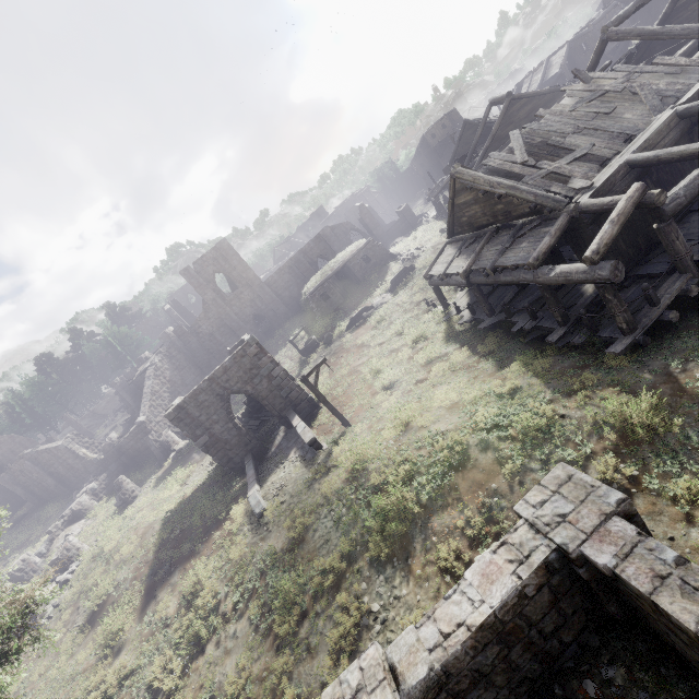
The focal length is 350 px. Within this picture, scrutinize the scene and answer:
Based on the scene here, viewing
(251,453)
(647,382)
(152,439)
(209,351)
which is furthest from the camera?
(209,351)

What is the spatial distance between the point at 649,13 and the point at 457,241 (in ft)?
152

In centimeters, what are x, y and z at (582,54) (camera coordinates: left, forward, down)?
(-2414, 3619, -3059)

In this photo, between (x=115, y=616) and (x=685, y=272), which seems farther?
(x=115, y=616)

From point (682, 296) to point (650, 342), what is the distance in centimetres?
180

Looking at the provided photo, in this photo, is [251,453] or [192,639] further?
[251,453]

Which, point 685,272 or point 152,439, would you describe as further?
point 152,439

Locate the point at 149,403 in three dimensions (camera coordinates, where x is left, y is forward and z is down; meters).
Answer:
(17.40, 30.34, 4.69)

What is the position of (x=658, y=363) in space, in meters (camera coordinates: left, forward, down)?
(-8.19, 9.27, 0.36)

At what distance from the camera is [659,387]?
28.5 feet

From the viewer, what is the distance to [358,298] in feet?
104

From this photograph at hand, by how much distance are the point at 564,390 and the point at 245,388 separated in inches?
584

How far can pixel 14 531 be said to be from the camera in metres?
33.4

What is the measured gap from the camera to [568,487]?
6.11m

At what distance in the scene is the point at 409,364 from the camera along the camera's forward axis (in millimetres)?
18719

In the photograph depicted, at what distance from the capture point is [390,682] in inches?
219

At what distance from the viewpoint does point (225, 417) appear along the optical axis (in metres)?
18.8

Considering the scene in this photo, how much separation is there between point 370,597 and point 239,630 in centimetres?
467

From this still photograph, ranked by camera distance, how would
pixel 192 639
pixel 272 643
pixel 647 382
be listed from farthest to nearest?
pixel 192 639 → pixel 272 643 → pixel 647 382

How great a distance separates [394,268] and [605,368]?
22.7m

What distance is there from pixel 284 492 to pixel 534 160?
654 inches

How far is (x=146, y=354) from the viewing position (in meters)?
38.3

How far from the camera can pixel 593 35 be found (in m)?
34.5
